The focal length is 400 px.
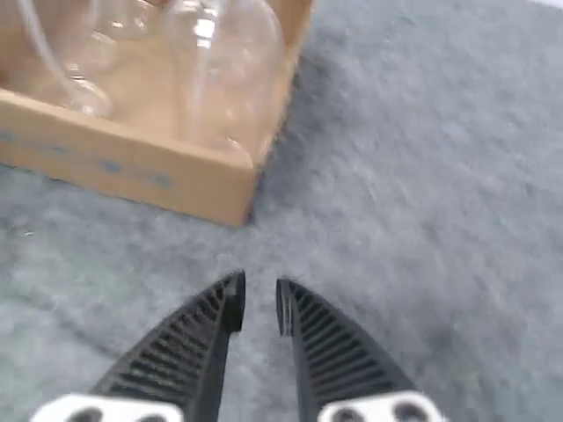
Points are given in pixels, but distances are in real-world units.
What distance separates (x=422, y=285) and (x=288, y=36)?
0.17 m

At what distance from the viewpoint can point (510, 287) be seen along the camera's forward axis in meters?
0.21

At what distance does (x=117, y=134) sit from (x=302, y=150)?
0.358 feet

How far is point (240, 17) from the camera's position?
23.4 cm

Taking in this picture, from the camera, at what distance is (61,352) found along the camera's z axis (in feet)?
0.53

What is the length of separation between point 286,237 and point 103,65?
6.04 inches

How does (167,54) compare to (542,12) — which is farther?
(542,12)

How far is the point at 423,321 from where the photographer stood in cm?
19.2

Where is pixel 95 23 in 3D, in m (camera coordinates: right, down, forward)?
(-0.122, -0.118, 0.249)

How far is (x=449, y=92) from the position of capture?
286 millimetres

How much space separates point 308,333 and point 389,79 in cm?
22.9

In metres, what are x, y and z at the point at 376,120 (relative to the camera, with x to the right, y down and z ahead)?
(0.056, -0.060, 0.259)

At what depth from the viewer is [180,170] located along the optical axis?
166 mm

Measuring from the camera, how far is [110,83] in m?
0.23

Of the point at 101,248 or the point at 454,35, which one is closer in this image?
the point at 101,248

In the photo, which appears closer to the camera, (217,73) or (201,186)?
(201,186)

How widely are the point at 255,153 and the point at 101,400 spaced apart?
10.7 centimetres

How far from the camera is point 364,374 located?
0.286 feet

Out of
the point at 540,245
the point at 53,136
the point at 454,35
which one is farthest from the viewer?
the point at 454,35

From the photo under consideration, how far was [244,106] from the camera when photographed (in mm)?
244

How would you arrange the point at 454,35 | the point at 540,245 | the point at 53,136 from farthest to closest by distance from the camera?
the point at 454,35 → the point at 540,245 → the point at 53,136

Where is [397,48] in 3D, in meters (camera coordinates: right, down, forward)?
(0.081, -0.124, 0.304)

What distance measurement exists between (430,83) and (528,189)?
0.10 m
